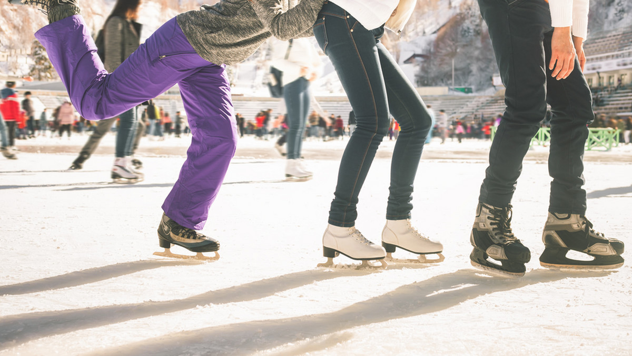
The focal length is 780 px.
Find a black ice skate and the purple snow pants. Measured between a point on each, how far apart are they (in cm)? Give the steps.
Black ice skate: pixel (579, 241), depth: about 286.0 cm
Purple snow pants: pixel (147, 85), depth: about 285.5 cm
Gap across the image: about 167.6 cm
Depth gap = 286.0 - 285.5 = 0.5 cm
Distance = sqrt(gap across the image^2 + depth gap^2) = sqrt(167.6^2 + 0.5^2) = 167.6 cm
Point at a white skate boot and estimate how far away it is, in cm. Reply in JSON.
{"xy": [350, 246], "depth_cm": 279.4}
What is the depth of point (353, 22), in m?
2.778
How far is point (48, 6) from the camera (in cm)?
288.8
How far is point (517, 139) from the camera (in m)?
2.813
